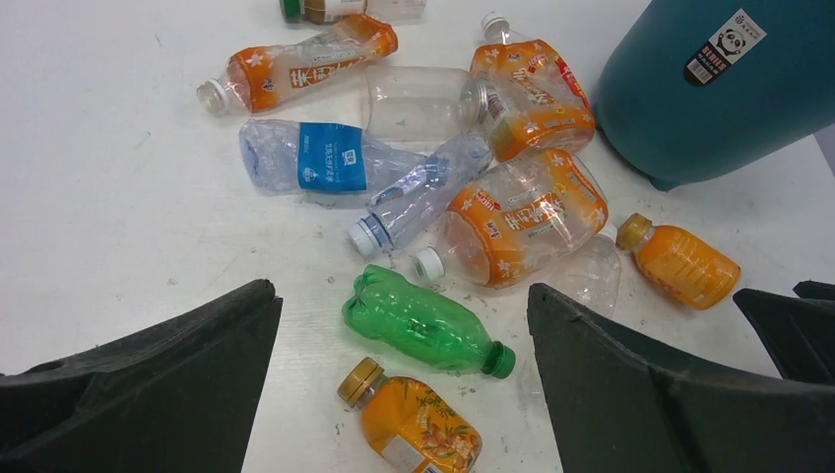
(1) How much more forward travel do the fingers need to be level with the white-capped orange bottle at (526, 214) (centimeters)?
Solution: 19.4 centimeters
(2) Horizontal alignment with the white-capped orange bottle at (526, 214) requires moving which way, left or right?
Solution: right
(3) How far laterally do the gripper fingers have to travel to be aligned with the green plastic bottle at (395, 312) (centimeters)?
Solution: 1.2 centimeters to the left
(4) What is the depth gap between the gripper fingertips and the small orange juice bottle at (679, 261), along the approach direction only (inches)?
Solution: 7.2 inches
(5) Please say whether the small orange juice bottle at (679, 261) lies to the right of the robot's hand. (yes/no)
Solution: yes
